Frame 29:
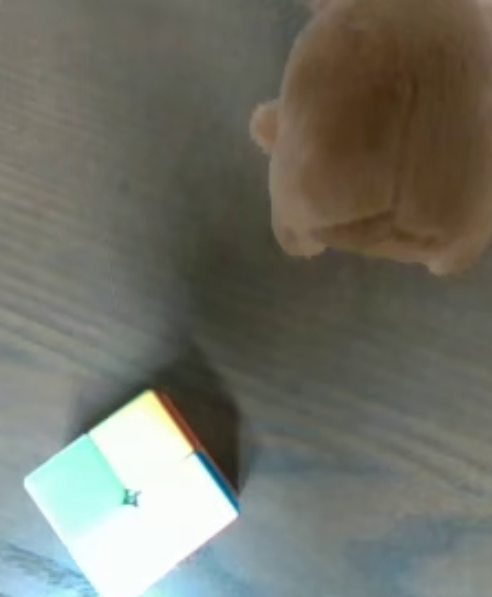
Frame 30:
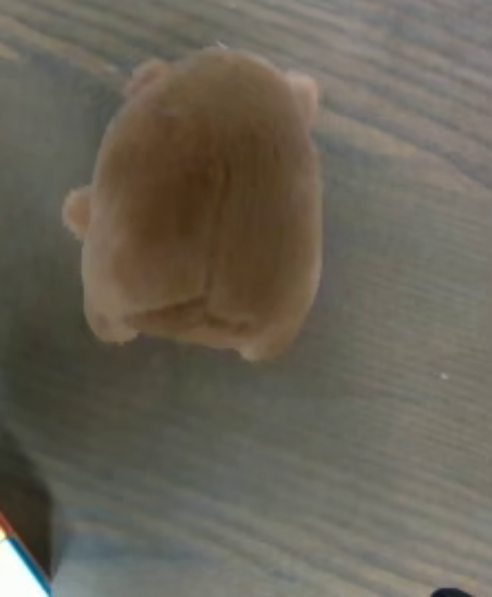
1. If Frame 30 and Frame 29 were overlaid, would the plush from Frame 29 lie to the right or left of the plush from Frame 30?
right
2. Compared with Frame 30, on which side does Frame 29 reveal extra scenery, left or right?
left
